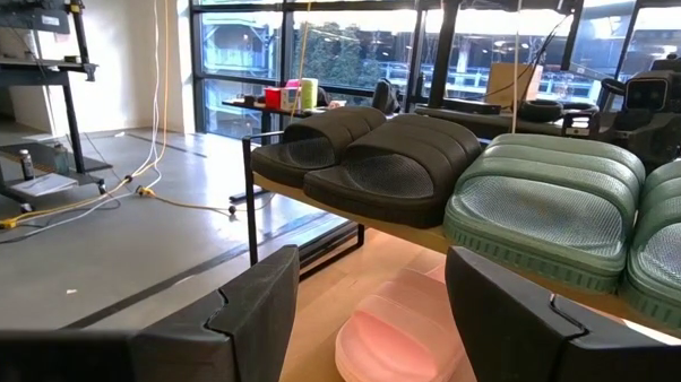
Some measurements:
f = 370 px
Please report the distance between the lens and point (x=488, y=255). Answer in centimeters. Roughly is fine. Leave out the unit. 19
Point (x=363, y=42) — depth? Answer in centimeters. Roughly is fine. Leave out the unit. 344
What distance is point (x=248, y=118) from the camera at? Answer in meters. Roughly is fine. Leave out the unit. 4.31
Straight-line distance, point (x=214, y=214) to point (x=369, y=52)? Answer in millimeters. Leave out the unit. 2021
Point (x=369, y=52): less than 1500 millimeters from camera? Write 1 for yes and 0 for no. 0
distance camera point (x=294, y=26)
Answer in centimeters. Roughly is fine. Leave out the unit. 369
